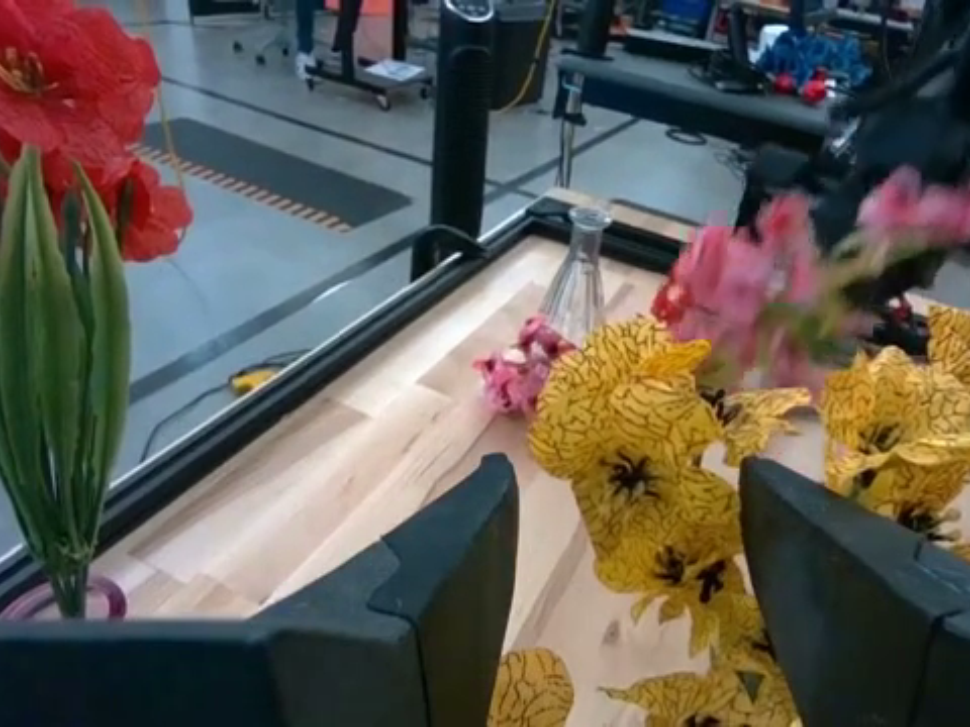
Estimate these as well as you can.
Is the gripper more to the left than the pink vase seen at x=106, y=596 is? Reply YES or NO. NO
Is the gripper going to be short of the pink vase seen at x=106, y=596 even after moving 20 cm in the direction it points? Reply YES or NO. NO
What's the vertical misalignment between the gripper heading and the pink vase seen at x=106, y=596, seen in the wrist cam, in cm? 10.0 down
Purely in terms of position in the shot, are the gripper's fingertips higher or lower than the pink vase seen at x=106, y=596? higher
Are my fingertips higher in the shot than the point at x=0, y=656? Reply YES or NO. YES
